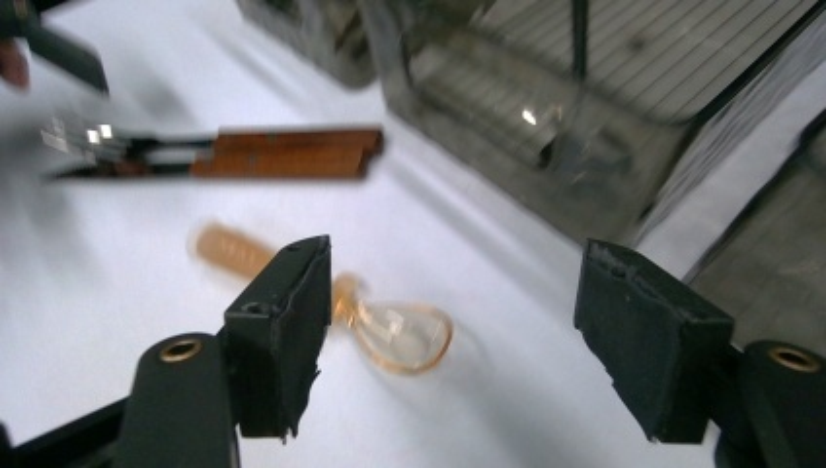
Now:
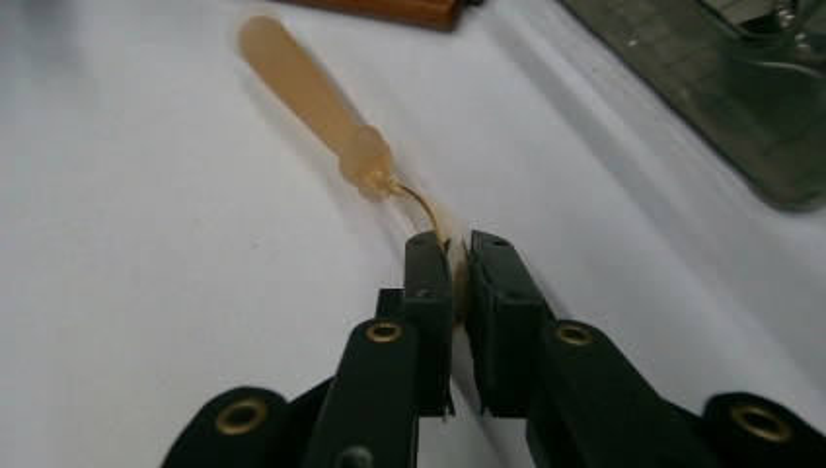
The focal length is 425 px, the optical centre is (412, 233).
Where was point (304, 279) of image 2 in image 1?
hidden
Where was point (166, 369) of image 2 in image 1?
out of view
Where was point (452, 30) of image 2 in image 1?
[363, 178]
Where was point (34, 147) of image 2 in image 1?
[54, 334]
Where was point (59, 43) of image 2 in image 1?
[64, 246]
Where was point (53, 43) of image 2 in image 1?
[60, 247]
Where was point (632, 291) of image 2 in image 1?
[519, 344]
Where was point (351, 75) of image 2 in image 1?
[296, 226]
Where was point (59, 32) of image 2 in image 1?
[63, 237]
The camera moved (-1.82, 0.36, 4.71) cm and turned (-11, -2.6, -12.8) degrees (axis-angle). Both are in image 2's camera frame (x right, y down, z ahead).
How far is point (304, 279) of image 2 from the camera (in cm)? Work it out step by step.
Same point in image 1: hidden, so can't triangulate
Depth ≈ 12.1 cm
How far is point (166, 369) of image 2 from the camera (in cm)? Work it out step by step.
Same point in image 1: out of view, so can't triangulate
Depth ≈ 11.4 cm
